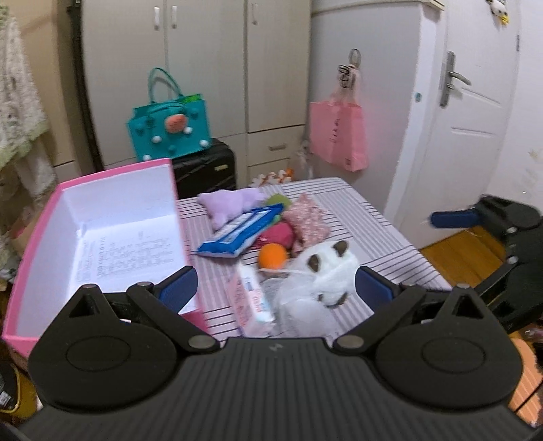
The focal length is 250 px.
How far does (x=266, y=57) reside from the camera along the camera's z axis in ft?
3.365

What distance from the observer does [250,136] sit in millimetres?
1224

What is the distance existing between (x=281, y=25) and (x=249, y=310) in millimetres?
1204

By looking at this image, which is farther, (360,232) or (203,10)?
(203,10)

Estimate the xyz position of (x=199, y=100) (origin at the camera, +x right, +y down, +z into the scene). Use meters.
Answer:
(-0.270, -0.395, 0.833)

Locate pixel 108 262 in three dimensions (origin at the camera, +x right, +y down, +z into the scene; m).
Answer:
(-0.253, 0.081, 0.321)

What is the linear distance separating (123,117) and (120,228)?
28.60 inches

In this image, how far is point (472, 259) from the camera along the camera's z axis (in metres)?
1.176

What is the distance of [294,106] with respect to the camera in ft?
4.085

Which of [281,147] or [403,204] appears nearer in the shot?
[403,204]

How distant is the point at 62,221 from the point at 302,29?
4.096 feet

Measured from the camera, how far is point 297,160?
4.493 ft

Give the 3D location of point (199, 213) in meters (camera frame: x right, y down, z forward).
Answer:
(-0.132, 0.007, 0.438)

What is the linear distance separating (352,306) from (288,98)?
45.07 inches

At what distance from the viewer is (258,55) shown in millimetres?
1004

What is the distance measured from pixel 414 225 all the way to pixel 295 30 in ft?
3.644

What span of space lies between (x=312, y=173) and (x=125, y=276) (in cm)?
113.9

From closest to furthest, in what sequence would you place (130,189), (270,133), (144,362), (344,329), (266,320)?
1. (144,362)
2. (266,320)
3. (344,329)
4. (130,189)
5. (270,133)

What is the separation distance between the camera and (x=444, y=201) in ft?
3.535

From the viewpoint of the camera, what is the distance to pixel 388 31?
66.5 cm

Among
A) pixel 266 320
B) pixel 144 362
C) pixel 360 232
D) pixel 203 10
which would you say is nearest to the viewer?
pixel 144 362

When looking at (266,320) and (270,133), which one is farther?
(270,133)

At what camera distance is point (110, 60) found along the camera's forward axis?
0.707 meters
